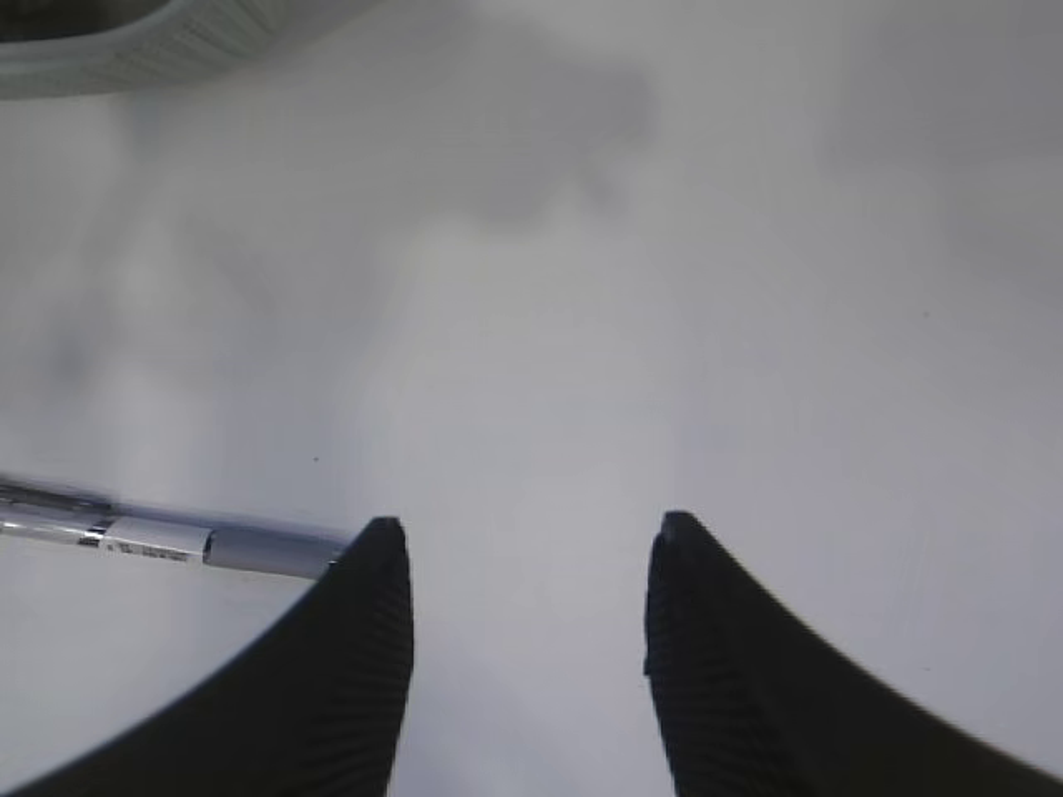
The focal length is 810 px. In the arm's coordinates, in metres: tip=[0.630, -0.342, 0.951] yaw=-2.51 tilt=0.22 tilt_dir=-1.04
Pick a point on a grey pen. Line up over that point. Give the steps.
Grey pen: pixel (35, 513)
Spot straight below the gripper: (508, 344)
Error right in the image ~ -0.153 m
Error up in the image ~ -0.052 m
Image right, in the arm's axes = (cos(yaw), sin(yaw)) = (cos(-2.51), sin(-2.51)) = (-0.807, -0.590)
Image up, in the arm's axes = (-sin(yaw), cos(yaw)) = (0.590, -0.807)
Move = error right * image right + error up * image up = -0.153 * (-0.807, -0.590) + (-0.052) * (0.590, -0.807) = (0.093, 0.132) m
Target = tip + move = (0.630, -0.342) + (0.093, 0.132) = (0.723, -0.210) m
Distance to move = sqrt(0.093**2 + 0.132**2) = 0.161 m
Already lined up (within 0.02 m)? 0.161 >= 0.02, so no
